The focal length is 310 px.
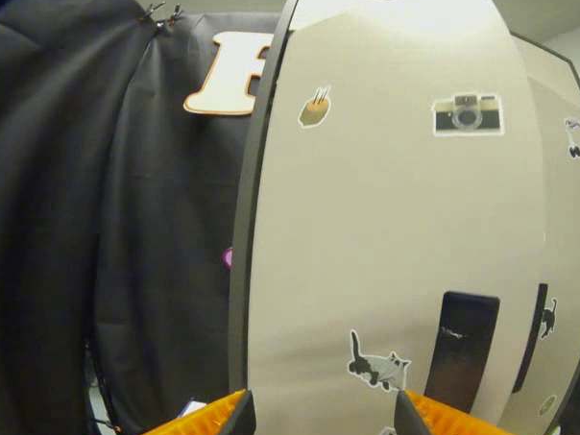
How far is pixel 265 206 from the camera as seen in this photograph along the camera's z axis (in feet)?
0.98

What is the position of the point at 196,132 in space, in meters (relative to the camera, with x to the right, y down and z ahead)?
(-0.222, -0.233, 0.680)

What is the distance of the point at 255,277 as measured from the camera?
0.29 metres

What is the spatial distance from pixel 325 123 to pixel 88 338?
2.280 feet

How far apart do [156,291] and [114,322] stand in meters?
0.14

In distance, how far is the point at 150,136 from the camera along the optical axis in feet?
2.23

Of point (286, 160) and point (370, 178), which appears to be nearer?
point (370, 178)

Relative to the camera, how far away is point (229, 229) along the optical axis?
2.225 feet

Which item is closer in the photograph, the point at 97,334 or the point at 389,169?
the point at 389,169

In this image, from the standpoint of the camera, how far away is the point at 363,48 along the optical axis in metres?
0.24

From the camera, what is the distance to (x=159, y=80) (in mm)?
700

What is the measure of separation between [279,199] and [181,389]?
677mm

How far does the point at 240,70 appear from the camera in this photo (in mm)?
679

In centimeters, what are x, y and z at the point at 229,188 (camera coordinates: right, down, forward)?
(-13.5, -7.5, 67.8)

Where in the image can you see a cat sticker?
(375, 365)

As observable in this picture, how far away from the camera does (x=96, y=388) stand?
0.54 metres

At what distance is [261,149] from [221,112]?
1.385 feet

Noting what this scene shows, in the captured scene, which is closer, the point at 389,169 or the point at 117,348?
the point at 389,169
